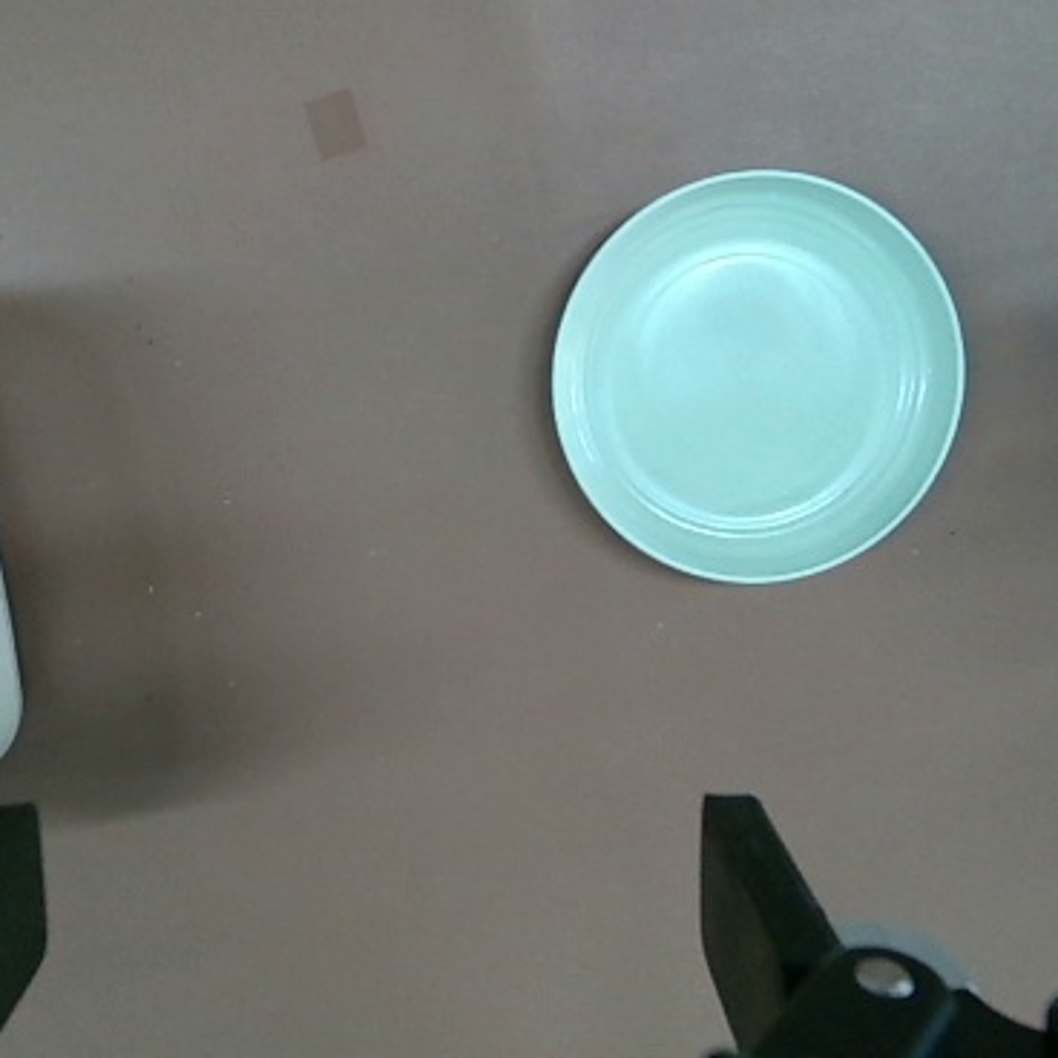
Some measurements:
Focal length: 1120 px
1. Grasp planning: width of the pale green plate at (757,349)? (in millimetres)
roughly 197 mm
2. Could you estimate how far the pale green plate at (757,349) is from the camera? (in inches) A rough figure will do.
roughly 22 in
